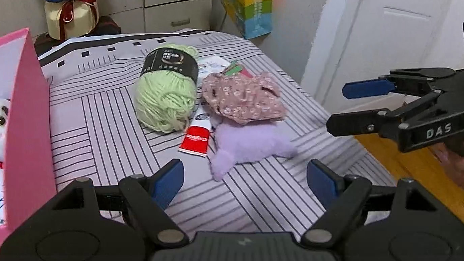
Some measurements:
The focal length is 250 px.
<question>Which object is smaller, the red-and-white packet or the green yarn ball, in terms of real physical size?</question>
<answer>The red-and-white packet.</answer>
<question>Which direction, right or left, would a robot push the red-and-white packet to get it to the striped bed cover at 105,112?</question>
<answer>Left.</answer>
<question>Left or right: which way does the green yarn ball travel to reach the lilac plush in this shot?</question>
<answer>Right.</answer>
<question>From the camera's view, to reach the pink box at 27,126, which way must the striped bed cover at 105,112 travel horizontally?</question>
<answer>Left.</answer>
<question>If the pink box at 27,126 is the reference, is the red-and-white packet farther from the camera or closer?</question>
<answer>Farther.</answer>
